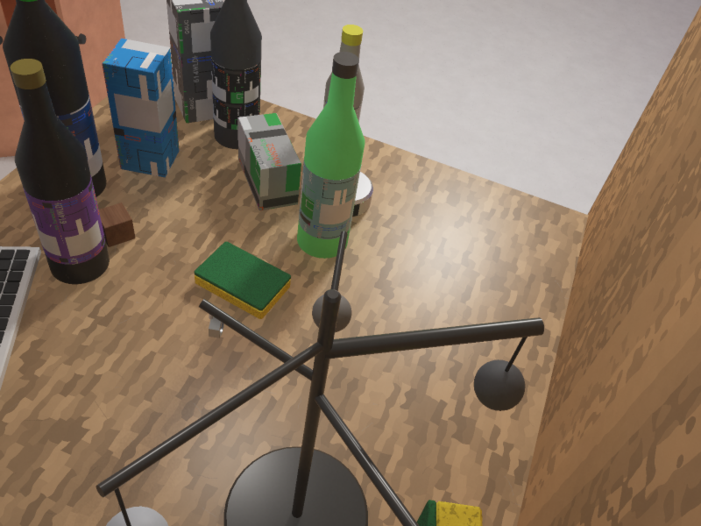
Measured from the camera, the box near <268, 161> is 95.0 centimeters away.
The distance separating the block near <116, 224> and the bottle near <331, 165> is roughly 31.2 centimeters.
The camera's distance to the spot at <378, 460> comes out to 75.1 centimeters.
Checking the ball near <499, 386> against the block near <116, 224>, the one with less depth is the ball.
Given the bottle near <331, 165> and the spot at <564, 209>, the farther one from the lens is the spot at <564, 209>.
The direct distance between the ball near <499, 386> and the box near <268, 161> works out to 53.9 centimeters.
